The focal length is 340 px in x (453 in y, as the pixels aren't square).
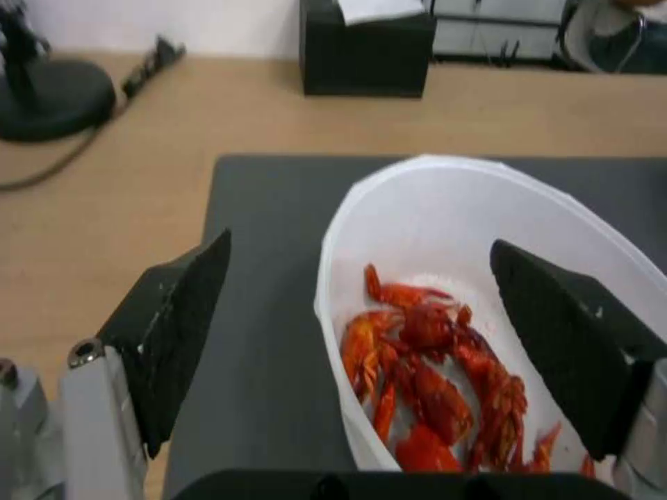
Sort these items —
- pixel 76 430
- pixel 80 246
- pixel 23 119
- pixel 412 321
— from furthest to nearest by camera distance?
pixel 23 119 → pixel 80 246 → pixel 412 321 → pixel 76 430

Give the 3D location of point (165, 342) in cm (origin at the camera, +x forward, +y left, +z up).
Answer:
(8.4, 4.2, -1.7)

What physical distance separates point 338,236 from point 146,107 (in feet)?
1.279

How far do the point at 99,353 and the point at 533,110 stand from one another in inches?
27.58

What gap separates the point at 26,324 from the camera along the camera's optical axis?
0.271 metres

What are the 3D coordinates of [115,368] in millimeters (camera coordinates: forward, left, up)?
(71, 46, -19)

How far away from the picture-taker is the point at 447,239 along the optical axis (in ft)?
0.944

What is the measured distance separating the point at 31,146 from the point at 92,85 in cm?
9.3

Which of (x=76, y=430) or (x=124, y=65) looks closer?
(x=76, y=430)

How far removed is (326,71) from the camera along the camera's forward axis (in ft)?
1.649

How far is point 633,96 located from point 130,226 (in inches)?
36.01

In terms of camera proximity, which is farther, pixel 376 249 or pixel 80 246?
pixel 80 246

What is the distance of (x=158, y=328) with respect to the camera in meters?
0.082

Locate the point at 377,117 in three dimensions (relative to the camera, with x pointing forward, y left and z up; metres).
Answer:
(0.524, -0.070, 0.155)

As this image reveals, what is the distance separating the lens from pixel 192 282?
0.099m

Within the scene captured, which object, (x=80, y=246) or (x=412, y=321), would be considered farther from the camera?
(x=80, y=246)

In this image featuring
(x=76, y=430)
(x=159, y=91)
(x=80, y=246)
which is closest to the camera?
(x=76, y=430)

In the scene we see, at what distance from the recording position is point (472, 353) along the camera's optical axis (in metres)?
0.246

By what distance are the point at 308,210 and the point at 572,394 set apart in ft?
1.024

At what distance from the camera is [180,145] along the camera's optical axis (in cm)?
42.8

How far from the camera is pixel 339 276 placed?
23.4 cm

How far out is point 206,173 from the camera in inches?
15.86

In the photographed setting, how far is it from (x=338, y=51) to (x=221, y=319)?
0.346m
